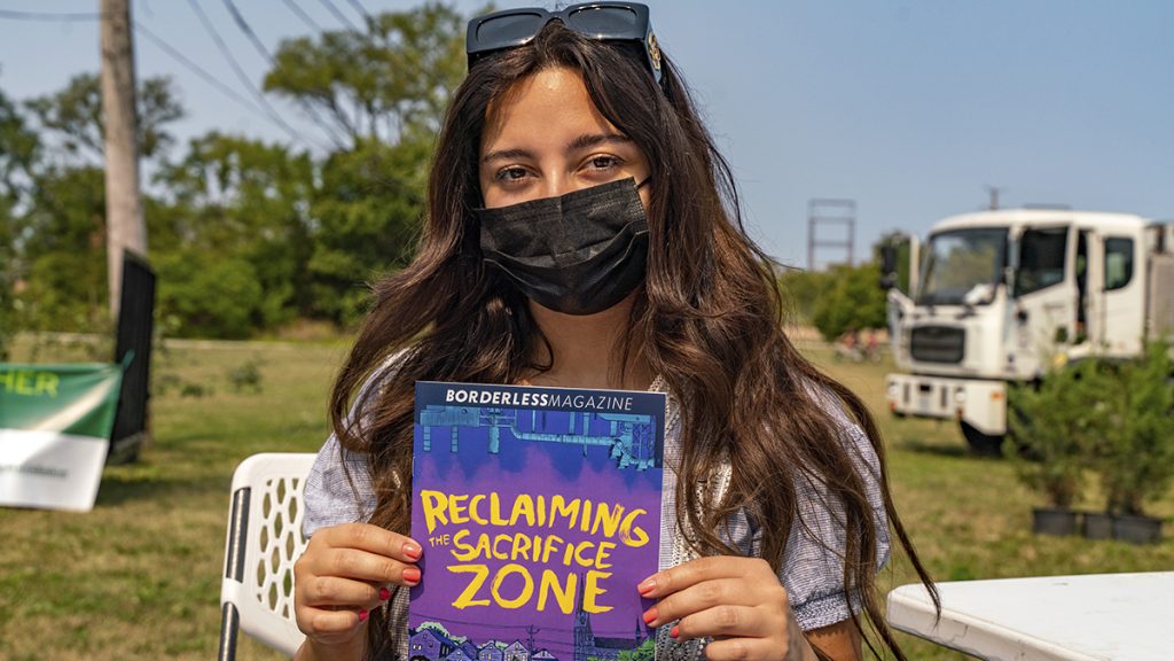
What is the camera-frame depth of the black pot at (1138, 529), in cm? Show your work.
Edges: (1113, 527), (1162, 530)
Real size across the view ~ 31.2 cm
Size in pixels = sqrt((1162 - 1113)**2 + (530 - 527)**2) = 49 px
Focal length ~ 1110 px
Distance = focal length * real size / size in pixels = 1110 * 31.2 / 49 = 706.8 cm
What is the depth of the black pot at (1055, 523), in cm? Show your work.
Edges: (1032, 520), (1079, 524)
Real size across the view ~ 31.3 cm
Size in pixels = sqrt((1079 - 1032)**2 + (524 - 520)**2) = 47 px
Distance = focal length * real size / size in pixels = 1110 * 31.3 / 47 = 739.2 cm
